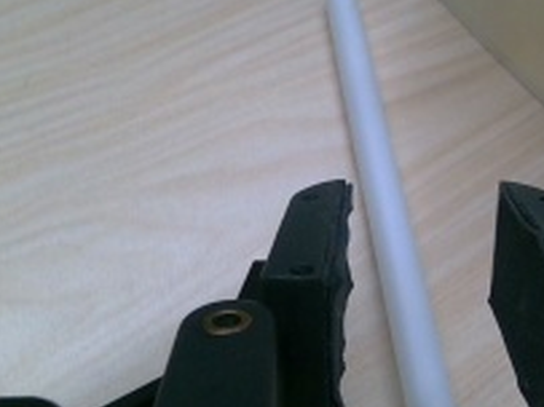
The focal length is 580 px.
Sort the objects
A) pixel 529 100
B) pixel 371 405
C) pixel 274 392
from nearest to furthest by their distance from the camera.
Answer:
pixel 274 392, pixel 371 405, pixel 529 100

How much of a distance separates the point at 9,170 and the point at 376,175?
0.112 m

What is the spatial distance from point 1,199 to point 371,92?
11.9 centimetres

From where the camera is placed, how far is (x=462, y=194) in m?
0.182

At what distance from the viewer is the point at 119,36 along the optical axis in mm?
223

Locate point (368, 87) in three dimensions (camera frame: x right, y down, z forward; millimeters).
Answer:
(34, -40, 199)

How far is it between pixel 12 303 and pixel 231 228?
2.40 inches

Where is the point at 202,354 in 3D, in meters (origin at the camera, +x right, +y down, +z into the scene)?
(-0.008, 0.017, 0.068)

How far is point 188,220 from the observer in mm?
181

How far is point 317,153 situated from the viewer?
0.632 ft

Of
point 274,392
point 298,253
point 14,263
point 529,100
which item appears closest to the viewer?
point 274,392

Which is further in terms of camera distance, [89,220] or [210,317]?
[89,220]

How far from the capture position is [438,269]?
0.555 ft

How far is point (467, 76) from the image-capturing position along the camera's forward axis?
210 mm

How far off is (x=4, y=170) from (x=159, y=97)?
5.2cm

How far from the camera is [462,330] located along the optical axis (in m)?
0.159

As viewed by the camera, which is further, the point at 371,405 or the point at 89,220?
the point at 89,220

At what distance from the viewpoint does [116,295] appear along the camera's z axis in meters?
0.169

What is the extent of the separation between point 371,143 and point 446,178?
0.090 ft

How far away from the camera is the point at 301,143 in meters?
0.195

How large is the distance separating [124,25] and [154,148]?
59 millimetres

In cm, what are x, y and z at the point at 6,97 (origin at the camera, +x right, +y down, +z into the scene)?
(-8.5, -3.5, 20.9)

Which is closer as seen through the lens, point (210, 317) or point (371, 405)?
point (210, 317)
